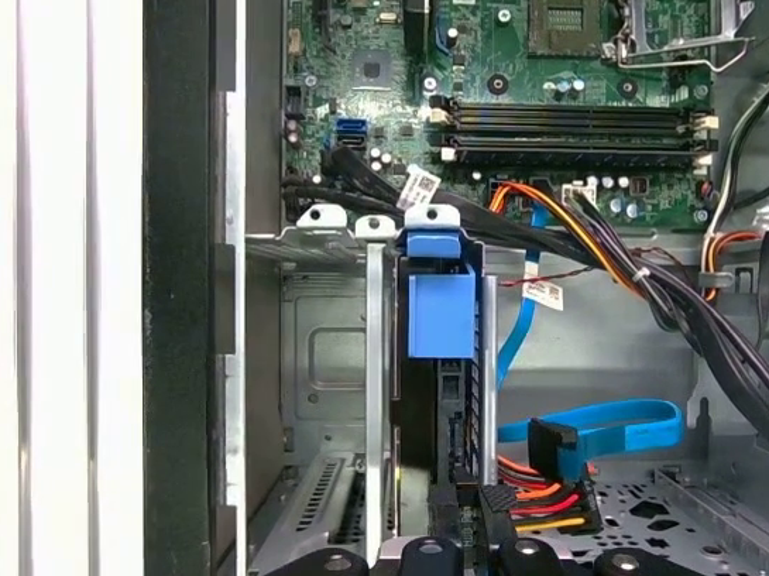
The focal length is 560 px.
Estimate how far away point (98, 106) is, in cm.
15.6
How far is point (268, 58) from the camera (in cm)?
28.2
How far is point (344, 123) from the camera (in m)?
0.309
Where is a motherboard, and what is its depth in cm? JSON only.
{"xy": [548, 34], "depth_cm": 31.8}
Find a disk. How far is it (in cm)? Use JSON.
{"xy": [439, 319], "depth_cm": 17.6}
